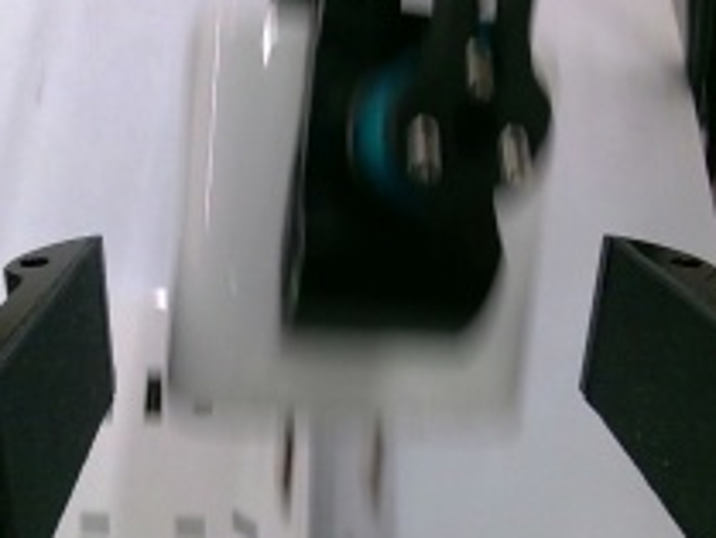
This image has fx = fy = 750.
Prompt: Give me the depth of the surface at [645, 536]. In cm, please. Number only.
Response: 22.0

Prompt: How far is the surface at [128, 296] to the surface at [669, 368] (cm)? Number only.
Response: 18.4

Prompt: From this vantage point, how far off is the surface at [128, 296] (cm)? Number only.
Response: 24.1

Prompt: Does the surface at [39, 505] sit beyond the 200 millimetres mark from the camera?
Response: nope

